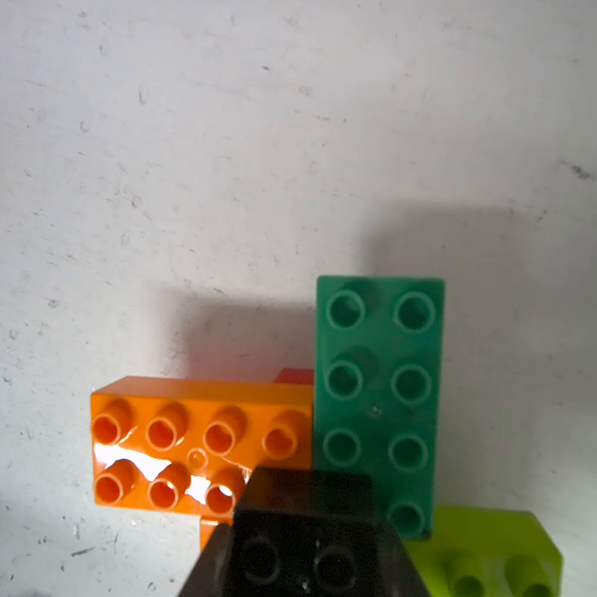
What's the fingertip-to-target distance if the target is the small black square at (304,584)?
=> 0.011 m
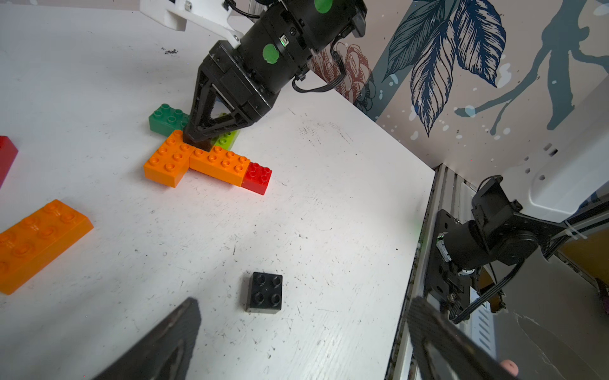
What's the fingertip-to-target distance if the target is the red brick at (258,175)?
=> 0.198 m
